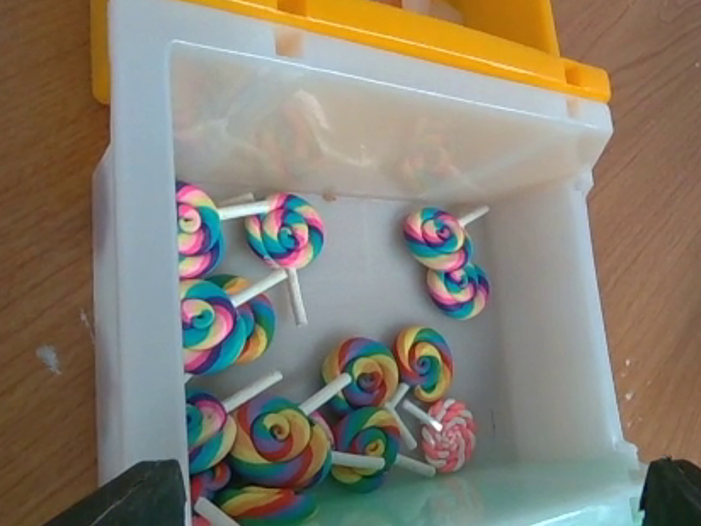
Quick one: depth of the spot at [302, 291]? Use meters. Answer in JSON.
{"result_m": 0.216}
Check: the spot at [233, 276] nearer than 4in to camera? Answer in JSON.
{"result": false}
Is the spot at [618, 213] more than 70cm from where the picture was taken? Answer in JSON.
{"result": false}
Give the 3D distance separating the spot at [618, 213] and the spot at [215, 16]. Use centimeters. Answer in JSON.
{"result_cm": 24.0}
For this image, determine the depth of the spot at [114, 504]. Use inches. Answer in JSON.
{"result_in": 3.1}
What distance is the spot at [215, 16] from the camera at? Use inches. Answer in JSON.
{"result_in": 5.3}
